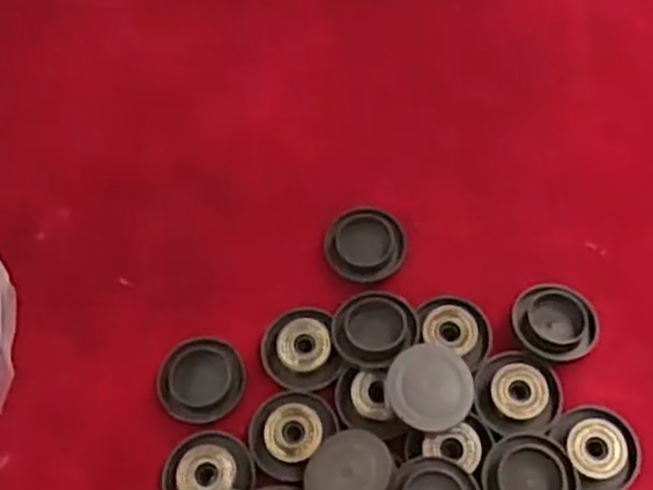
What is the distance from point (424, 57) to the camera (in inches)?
15.58

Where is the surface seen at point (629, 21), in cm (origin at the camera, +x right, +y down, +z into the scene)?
(14.4, -10.6, 39.4)

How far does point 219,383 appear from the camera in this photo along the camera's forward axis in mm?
327

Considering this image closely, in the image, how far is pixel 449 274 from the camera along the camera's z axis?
0.346 meters

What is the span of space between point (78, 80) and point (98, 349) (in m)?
0.138

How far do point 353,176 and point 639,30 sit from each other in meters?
0.154

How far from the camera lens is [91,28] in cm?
41.8

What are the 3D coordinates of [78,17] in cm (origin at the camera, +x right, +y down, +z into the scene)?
(-12.2, -11.2, 42.2)

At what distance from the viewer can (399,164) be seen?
374mm

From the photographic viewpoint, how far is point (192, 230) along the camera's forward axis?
36.6cm

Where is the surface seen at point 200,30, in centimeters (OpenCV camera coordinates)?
(-6.1, -10.4, 41.3)

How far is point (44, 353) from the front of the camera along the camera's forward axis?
335 mm

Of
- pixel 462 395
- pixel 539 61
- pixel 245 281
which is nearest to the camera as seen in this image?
pixel 462 395

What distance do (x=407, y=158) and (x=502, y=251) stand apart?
0.061m

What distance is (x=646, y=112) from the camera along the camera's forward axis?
377 millimetres

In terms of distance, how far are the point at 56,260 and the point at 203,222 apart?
62 millimetres

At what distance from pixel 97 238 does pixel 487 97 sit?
0.183m

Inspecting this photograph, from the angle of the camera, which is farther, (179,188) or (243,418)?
(179,188)

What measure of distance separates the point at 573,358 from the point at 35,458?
8.22 inches

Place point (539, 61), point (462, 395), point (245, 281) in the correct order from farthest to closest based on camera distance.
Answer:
point (539, 61) > point (245, 281) > point (462, 395)

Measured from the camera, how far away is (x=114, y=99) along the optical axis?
39.9cm

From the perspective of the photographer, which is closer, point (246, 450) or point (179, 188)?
point (246, 450)

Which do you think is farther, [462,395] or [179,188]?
[179,188]
